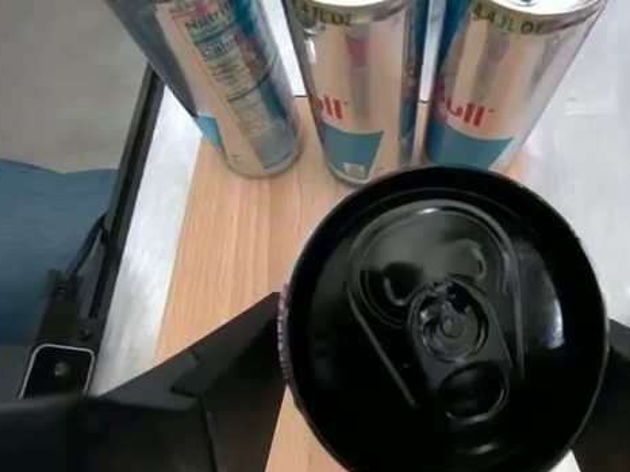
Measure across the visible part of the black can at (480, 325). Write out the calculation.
Real size ≈ 6.1 cm
Endpoints: (279, 325), (606, 325)
Size in pixels = 606 − 279 = 327 px
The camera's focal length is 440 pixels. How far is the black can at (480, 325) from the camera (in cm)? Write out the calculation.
Depth = focal length × real size ÷ size in pixels = 440 × 6.1 ÷ 327 = 8.2 cm
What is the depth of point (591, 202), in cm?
30.0
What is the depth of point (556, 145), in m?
0.31
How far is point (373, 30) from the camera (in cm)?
14.2
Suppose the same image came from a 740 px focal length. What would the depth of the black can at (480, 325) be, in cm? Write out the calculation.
Depth = focal length × real size ÷ size in pixels = 740 × 6.1 ÷ 327 = 13.8 cm
